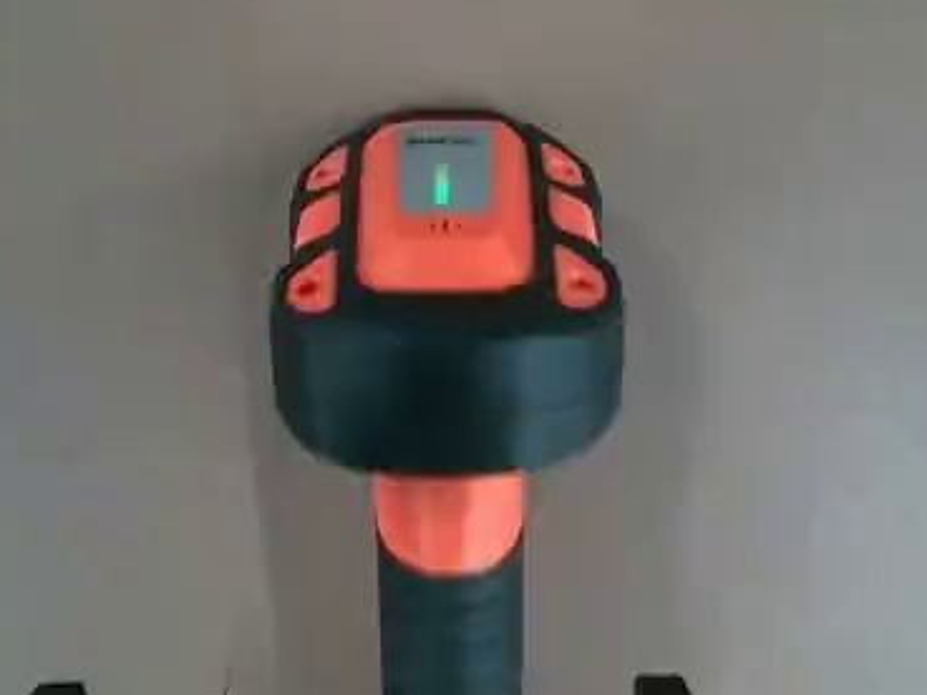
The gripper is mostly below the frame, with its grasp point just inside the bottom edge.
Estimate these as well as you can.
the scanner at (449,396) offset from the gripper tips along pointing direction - 2.2 centimeters
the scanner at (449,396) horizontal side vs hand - right
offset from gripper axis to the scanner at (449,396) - right: 1.3 centimeters, up: 4.4 centimeters
